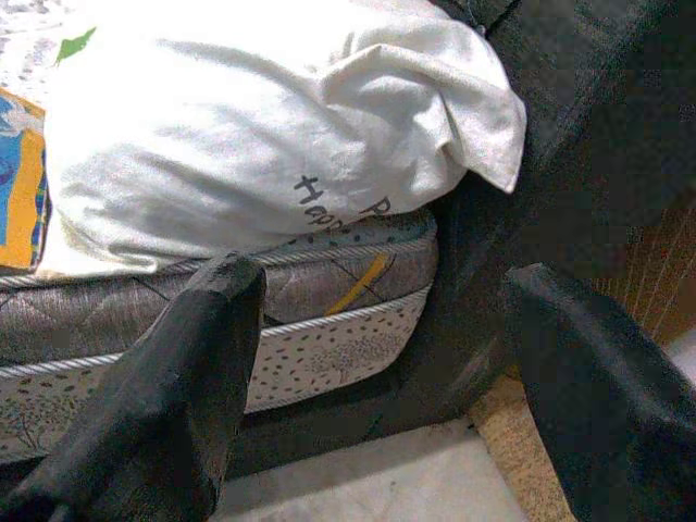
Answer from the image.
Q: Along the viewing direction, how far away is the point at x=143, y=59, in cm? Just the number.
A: 28.2
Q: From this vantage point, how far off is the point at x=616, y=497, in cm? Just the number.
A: 6.4
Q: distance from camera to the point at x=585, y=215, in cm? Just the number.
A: 39.3
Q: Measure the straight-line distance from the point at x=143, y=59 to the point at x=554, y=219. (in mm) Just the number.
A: 335
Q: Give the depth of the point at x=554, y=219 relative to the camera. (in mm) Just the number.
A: 380
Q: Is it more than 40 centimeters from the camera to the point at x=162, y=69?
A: No.
